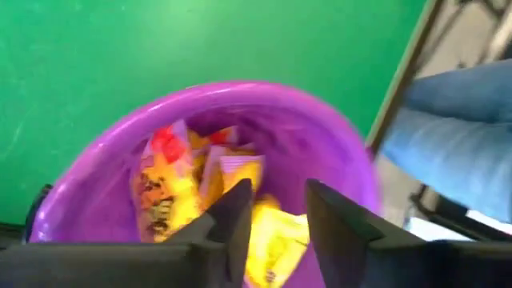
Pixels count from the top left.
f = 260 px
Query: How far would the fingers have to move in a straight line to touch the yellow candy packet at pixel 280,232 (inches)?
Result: Right now, the yellow candy packet at pixel 280,232 is 2.6 inches from the gripper tips.
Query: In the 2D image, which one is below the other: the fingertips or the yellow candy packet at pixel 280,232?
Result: The yellow candy packet at pixel 280,232 appears below the fingertips in the 2D image.
